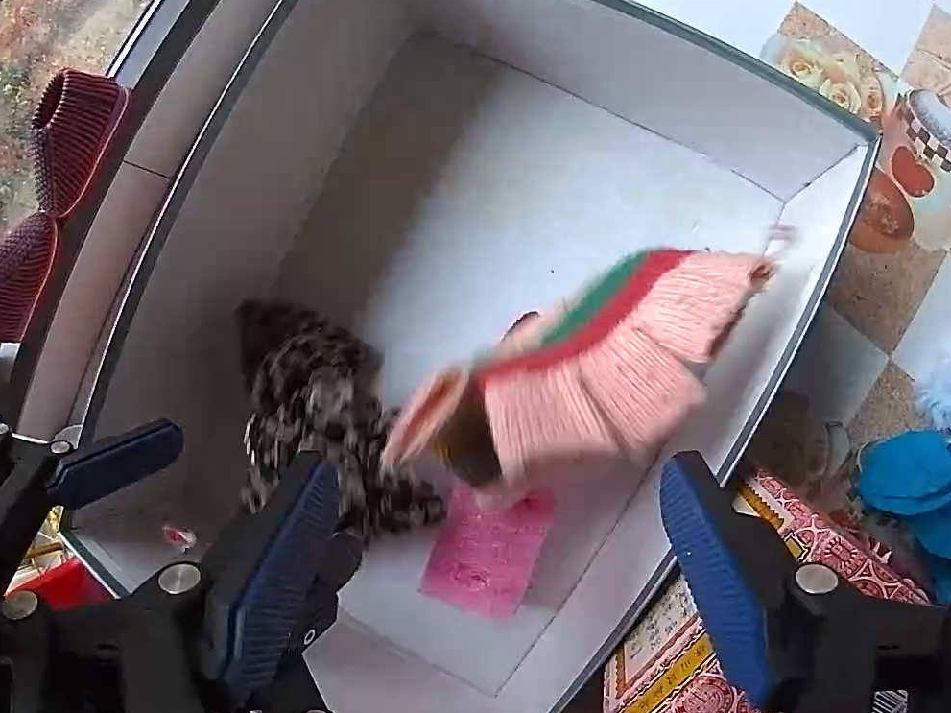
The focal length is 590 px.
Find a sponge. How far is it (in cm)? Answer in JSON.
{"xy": [488, 554], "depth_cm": 23.4}
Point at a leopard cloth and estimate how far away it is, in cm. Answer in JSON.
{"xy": [320, 419], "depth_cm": 23.7}
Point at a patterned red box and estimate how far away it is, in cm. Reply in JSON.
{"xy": [685, 707], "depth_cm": 10.3}
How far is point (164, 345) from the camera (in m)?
0.217
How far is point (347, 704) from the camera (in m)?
0.200
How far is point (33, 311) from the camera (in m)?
0.777
